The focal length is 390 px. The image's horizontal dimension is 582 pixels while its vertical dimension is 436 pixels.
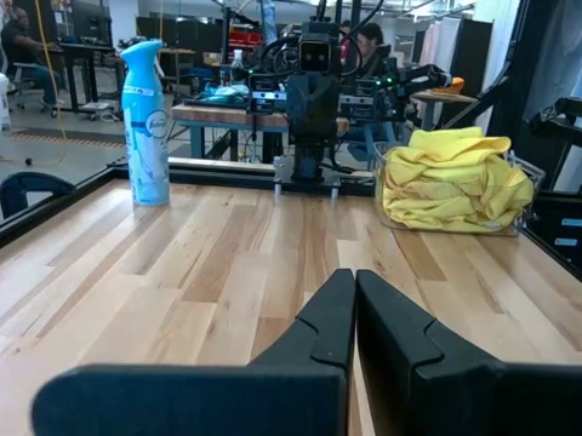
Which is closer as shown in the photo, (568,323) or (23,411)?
(23,411)

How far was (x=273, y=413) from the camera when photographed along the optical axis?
0.116 feet

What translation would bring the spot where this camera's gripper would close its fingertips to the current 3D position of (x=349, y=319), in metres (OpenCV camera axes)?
(-0.007, -0.001, -0.034)

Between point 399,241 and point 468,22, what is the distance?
10.179 feet

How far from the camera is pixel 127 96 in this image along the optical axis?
0.587m

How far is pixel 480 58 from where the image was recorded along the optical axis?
307.5 cm

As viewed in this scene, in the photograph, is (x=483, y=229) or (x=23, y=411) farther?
(x=483, y=229)

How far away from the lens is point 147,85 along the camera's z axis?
1.905 ft

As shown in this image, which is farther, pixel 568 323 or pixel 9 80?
pixel 9 80

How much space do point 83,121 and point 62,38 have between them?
39.45 inches

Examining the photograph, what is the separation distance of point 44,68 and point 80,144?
1.077 meters

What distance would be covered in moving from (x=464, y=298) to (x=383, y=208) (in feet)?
0.761

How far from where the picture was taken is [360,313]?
0.089m

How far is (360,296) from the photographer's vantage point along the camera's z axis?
0.089m

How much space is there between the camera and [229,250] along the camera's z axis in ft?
1.710

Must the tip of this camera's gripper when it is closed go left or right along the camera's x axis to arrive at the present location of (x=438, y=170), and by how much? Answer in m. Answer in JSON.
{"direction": "right", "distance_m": 0.203}

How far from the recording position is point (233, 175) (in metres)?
0.808

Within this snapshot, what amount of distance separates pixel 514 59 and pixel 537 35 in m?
0.058

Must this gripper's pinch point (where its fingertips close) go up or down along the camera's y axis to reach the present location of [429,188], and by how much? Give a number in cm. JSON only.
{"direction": "up", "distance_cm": 6.5}

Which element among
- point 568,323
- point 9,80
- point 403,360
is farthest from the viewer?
point 9,80

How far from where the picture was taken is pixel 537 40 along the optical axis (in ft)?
2.163

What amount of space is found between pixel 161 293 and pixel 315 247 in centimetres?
21.1

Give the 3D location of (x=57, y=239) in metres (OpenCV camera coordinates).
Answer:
(-0.298, 0.027, 0.525)

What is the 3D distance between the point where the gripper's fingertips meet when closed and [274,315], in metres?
0.300

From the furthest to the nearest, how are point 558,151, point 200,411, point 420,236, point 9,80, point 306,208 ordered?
point 9,80
point 558,151
point 306,208
point 420,236
point 200,411

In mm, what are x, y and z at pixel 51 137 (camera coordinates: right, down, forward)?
(-2432, -822, 4187)

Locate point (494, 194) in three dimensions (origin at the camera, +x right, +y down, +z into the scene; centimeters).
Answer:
(31.5, -3.7, 58.5)
